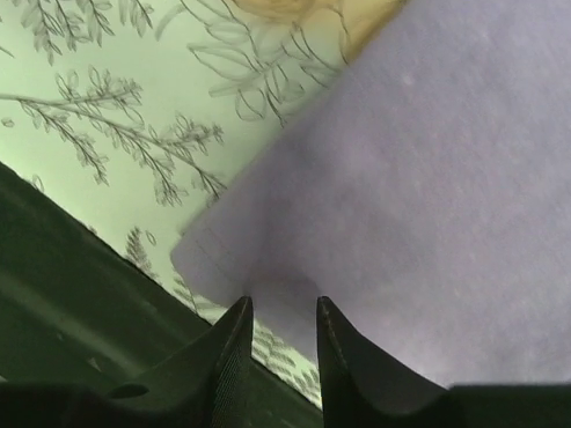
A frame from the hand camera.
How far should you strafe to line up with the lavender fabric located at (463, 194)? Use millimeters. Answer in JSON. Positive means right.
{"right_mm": 51}
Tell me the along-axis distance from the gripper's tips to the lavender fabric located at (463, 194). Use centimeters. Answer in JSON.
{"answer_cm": 1.2}
